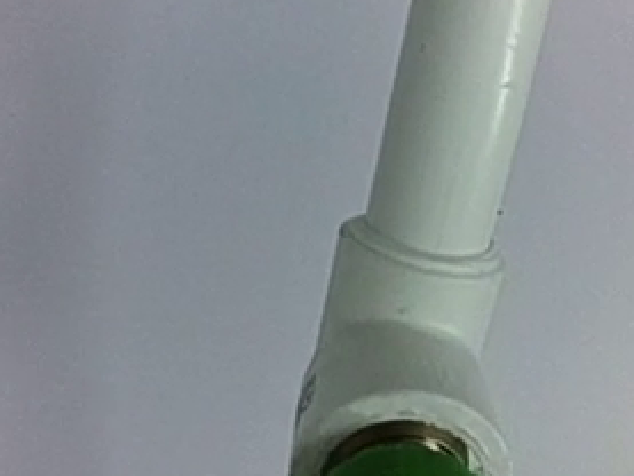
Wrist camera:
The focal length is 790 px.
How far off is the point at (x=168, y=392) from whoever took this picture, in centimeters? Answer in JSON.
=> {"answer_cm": 59}
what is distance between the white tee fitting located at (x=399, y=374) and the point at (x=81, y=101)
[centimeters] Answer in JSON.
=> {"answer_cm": 51}
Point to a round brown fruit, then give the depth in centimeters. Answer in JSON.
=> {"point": null, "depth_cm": null}
